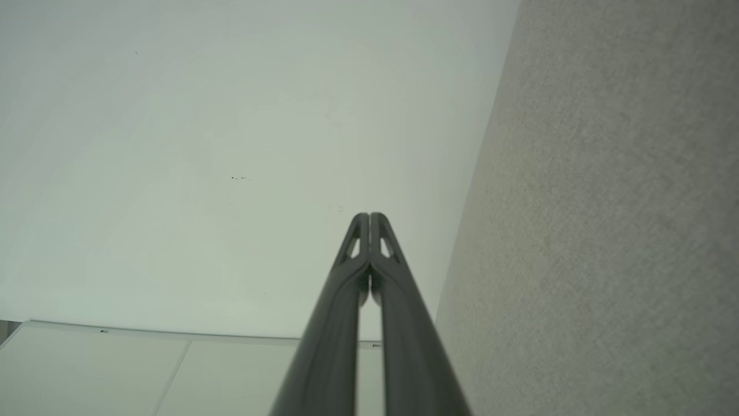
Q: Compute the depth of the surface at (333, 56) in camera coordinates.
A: The range from the camera to the surface at (333, 56) is 49.8 cm.
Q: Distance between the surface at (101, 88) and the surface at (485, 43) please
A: The surface at (101, 88) and the surface at (485, 43) sit about 71.5 cm from each other.
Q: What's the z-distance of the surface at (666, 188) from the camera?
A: The camera sees the surface at (666, 188) at a depth of 12.7 cm.
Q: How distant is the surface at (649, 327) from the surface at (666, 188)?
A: As the crow flies, the surface at (666, 188) to the surface at (649, 327) is 7.0 cm.
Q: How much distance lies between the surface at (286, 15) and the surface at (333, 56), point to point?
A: As the crow flies, the surface at (286, 15) to the surface at (333, 56) is 10.3 cm.
